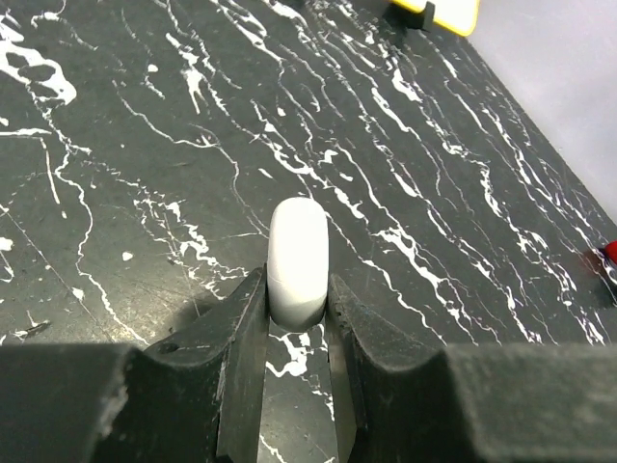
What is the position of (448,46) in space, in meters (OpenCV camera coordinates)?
(0.193, -0.246, 0.492)

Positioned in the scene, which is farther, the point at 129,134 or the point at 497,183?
the point at 497,183

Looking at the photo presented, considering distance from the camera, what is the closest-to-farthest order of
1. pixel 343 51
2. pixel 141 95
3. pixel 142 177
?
pixel 142 177
pixel 141 95
pixel 343 51

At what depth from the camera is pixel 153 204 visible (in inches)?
7.86

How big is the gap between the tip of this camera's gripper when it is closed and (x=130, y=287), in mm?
84

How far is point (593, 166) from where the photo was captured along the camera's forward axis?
55.9cm

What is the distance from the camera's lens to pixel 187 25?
26.5 centimetres

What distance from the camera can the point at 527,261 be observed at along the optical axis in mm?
375

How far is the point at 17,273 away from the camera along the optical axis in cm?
15.7

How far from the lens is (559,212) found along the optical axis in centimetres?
46.2

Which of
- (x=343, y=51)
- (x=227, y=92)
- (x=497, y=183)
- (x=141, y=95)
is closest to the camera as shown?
(x=141, y=95)

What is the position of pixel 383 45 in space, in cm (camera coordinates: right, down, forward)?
(8.7, -20.1, 40.1)

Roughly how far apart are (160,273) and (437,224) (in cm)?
23.1

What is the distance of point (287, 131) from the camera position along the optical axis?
0.273 metres

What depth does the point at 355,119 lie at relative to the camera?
1.055ft

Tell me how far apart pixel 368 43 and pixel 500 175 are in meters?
0.205

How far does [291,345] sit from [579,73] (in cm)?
57.6

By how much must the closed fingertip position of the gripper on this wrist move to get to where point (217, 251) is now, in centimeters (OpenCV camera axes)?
(-4.4, -0.9, 5.9)

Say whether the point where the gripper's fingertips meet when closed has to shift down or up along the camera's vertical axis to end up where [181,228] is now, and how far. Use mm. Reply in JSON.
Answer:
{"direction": "up", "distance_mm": 22}

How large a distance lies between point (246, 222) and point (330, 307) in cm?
12.3

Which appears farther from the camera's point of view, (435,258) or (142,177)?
(435,258)

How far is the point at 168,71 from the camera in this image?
240 mm

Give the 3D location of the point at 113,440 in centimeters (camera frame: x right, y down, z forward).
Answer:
(-1.8, 2.0, 3.6)

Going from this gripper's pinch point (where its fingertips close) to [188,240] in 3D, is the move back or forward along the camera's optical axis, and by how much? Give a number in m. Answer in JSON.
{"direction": "forward", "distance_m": 0.052}

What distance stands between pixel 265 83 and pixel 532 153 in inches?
15.47

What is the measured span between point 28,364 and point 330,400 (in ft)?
0.642

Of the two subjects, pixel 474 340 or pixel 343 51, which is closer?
pixel 474 340
